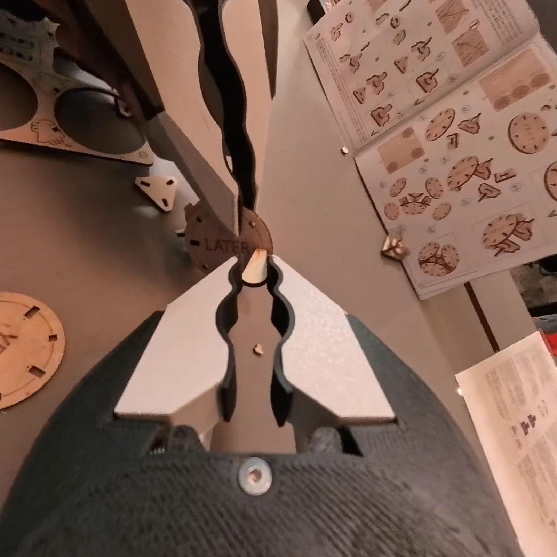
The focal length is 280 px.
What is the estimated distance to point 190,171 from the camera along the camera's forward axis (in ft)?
0.398

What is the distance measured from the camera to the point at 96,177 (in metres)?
0.169

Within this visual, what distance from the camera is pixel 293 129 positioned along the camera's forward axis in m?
0.301

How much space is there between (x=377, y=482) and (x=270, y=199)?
0.740 ft

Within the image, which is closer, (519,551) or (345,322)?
(519,551)

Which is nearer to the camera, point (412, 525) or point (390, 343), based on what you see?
point (412, 525)

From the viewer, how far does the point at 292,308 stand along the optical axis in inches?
3.82

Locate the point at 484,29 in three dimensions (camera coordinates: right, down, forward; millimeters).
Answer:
(185, -228, 277)

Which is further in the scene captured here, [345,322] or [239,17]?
[239,17]

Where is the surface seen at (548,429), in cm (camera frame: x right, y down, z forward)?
(34.7, 19.8, 39.4)

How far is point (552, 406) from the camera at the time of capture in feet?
1.396

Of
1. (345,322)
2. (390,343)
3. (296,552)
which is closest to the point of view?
(296,552)

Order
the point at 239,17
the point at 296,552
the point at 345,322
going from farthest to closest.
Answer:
the point at 239,17 > the point at 345,322 > the point at 296,552

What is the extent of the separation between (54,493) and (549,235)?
13.96 inches

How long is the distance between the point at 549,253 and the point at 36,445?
1.170 ft

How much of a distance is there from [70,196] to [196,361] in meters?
0.148

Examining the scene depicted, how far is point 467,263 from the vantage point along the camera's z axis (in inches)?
11.64

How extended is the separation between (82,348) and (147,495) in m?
0.122

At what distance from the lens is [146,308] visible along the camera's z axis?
16.1 cm

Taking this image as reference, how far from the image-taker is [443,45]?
0.967 ft

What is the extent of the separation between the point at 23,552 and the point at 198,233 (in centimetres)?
13.8

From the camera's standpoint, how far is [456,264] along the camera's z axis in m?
0.300

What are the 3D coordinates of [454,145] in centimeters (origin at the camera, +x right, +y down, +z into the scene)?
(17.0, -13.0, 29.3)
